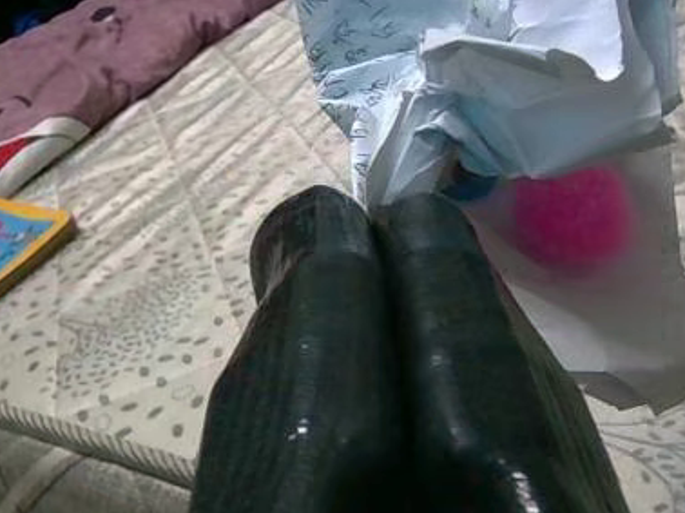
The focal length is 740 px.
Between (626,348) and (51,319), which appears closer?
(626,348)

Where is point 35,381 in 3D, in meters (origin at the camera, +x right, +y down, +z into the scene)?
(-0.166, 0.067, 0.395)

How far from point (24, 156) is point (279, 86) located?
23.7cm

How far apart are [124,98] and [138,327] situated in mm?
377

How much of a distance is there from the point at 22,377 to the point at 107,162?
0.886 feet

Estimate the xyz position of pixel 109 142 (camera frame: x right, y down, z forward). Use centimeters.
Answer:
(-21.5, -10.5, 65.8)

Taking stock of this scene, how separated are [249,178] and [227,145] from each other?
0.07 m

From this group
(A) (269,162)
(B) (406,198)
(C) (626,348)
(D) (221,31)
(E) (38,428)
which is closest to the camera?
(B) (406,198)

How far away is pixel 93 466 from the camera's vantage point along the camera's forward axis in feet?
1.12

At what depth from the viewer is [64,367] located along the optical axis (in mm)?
399

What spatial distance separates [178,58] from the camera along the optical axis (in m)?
0.78

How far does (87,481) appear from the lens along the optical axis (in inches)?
13.44

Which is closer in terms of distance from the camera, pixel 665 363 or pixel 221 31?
pixel 665 363

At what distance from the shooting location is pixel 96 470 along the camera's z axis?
1.118ft

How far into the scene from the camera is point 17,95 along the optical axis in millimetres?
729

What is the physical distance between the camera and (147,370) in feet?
1.25

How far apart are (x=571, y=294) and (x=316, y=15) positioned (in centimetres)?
7.2

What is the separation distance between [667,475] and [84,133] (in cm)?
57.1

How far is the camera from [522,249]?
12.3 cm

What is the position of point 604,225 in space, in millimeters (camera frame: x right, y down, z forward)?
(41, -5, 118)

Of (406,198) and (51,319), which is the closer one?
(406,198)

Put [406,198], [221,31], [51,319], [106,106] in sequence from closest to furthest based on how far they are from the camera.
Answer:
[406,198]
[51,319]
[106,106]
[221,31]

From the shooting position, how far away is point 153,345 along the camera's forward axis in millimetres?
398
